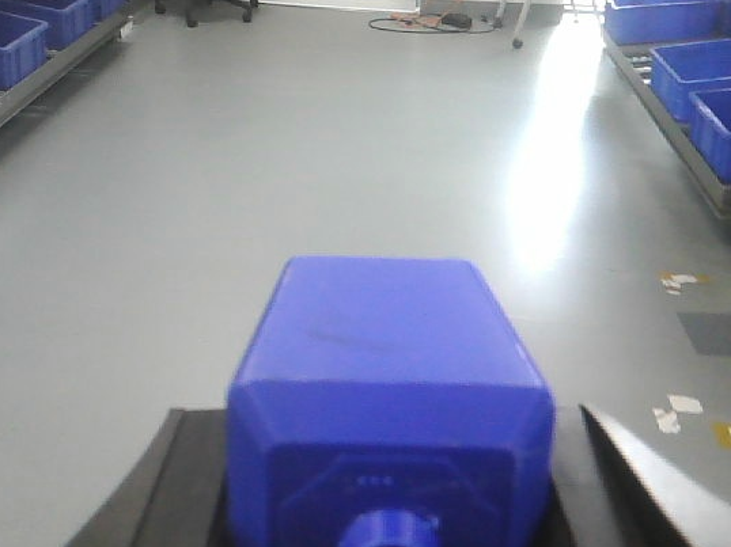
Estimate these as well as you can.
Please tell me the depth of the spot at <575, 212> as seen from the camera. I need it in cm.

225.8 cm

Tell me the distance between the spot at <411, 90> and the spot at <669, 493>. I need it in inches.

125.5 in

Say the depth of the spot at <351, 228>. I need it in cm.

213.0 cm

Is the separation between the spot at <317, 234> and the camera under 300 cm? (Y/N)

Y

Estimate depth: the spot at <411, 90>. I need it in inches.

123.6 in

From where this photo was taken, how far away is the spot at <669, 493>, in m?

0.082 m

